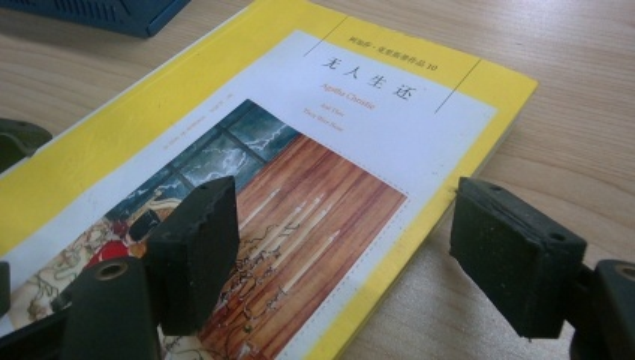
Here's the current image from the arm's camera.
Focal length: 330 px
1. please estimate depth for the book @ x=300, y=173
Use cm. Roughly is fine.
10 cm
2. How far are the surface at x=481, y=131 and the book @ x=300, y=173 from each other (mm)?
59 mm
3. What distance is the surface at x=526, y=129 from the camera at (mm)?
134 mm
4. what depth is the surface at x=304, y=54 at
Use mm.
149 mm
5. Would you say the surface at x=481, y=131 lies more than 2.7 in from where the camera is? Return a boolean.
true
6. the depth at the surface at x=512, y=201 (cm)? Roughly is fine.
7 cm
